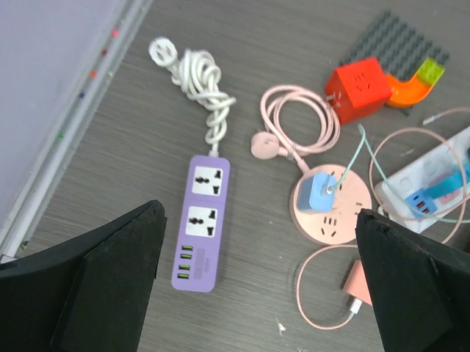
Would light from a torch held at the purple two-outlet power strip have to travel right or left across the picture to reach the blue USB block @ (x=316, y=199)?
Options: right | left

right

Suppose the purple two-outlet power strip and the blue USB block @ (x=316, y=199) swapped positions. From the camera's view, which side of the blue USB block @ (x=316, y=199) would the purple two-outlet power strip sit on, right or left?
Options: right | left

right

